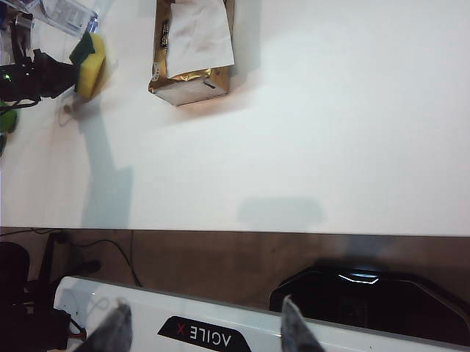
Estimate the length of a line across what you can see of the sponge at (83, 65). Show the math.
Actual size ≈ 11.0 cm
Endpoints: (75, 89), (96, 33)
Apparent size = √((96 − 75)² + (89 − 33)²) = 60 px
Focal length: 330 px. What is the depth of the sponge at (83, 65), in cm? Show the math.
Depth = focal length × actual size / apparent size = 330 × 11.0 / 60 = 60.5 cm
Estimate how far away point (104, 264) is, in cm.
178.9
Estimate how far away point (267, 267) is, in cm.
122.2
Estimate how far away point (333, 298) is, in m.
0.98
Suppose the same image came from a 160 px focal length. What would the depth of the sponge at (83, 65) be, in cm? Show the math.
Depth = focal length × actual size / apparent size = 160 × 11.0 / 60 = 29.3 cm
